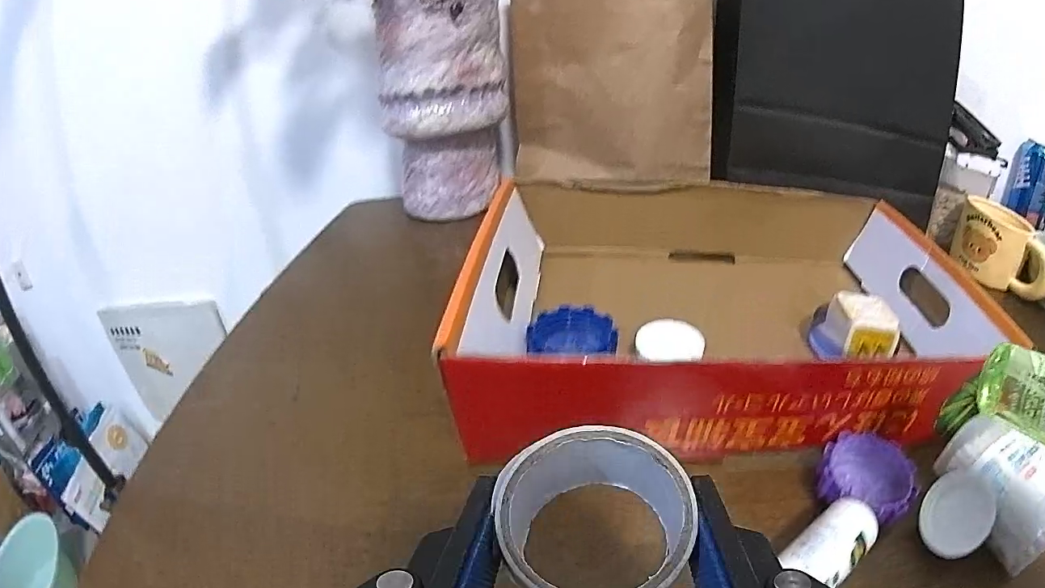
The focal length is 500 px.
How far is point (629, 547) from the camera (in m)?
0.207
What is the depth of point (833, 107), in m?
0.399
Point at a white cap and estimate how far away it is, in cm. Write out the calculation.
Location: (660, 340)
Opposite edges: (634, 340), (704, 340)
Size in pixels = 704 - 634 = 70 px
Actual size ~ 4.3 cm
Depth = focal length * actual size / size in pixels = 500 * 4.3 / 70 = 30.7 cm
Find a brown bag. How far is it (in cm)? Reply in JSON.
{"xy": [611, 44], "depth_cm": 41.7}
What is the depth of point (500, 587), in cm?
19.0
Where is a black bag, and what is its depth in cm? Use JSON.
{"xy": [836, 52], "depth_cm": 36.5}
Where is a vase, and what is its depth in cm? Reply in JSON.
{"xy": [444, 99], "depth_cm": 39.5}
